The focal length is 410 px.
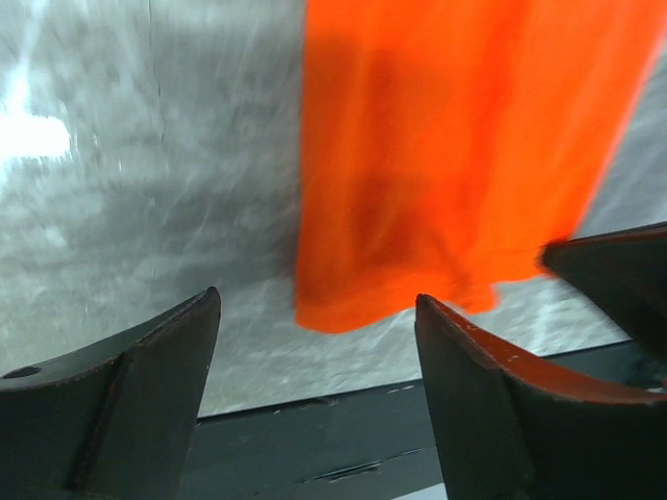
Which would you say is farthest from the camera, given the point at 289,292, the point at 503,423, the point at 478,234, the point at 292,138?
the point at 478,234

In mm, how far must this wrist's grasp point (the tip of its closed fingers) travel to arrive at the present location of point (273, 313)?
50

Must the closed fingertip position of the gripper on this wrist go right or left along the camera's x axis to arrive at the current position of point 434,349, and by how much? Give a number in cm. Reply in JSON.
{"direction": "right", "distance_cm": 3.6}

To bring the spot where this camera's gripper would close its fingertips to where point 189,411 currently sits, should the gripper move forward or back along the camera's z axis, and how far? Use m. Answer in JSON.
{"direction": "back", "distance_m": 0.029}

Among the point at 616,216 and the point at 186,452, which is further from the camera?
the point at 616,216

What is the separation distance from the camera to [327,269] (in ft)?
0.625

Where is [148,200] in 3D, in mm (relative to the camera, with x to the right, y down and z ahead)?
(-67, -19, 148)

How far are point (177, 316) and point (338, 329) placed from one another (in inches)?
4.33

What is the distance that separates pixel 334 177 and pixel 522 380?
11.7 cm

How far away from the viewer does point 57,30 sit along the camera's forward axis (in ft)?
0.381

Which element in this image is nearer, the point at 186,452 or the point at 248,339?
the point at 186,452

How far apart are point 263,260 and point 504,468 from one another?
127mm

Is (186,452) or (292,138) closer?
(186,452)

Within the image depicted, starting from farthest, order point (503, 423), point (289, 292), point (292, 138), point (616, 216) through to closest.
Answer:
point (616, 216), point (289, 292), point (292, 138), point (503, 423)

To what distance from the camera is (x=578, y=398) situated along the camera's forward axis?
50 millimetres

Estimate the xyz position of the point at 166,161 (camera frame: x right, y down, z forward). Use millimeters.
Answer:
(-59, -32, 144)

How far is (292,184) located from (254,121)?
29mm

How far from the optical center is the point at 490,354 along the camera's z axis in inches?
3.50

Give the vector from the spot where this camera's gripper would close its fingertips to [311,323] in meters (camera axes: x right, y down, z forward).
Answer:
(-0.005, 0.018, 0.055)

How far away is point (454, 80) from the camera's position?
16.8 centimetres

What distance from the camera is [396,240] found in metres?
0.198

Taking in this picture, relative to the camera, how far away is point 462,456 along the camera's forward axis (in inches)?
3.70

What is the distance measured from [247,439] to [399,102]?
0.190 meters

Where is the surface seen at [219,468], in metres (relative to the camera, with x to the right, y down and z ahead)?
(-0.063, 0.120, 0.226)

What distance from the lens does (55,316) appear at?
6.13 inches

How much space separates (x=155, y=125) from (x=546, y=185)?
19.2cm

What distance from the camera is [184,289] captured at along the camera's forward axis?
0.170 metres
